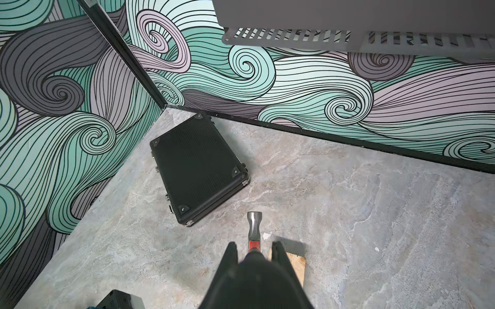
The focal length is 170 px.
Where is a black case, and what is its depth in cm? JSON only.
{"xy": [203, 173], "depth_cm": 48.7}
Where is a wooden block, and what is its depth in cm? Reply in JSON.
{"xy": [298, 261], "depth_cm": 36.6}
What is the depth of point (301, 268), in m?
0.359
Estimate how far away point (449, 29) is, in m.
0.178
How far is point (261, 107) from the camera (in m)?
0.602
